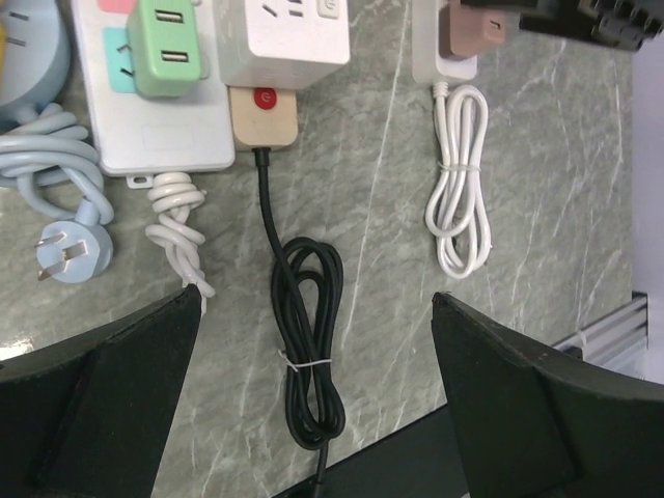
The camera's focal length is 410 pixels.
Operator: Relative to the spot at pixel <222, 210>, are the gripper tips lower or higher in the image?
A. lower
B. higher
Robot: A. lower
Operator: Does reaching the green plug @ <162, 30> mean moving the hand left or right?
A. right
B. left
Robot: B. left
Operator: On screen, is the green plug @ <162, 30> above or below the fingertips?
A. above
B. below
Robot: A. above
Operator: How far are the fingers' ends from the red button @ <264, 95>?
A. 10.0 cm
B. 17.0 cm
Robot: B. 17.0 cm
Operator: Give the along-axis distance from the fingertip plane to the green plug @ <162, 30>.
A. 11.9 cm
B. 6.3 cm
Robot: A. 11.9 cm
